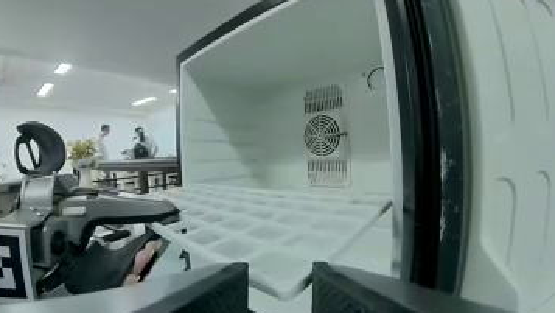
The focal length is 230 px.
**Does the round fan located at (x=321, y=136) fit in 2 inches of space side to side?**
No

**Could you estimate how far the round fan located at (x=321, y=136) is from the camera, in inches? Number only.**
18.0

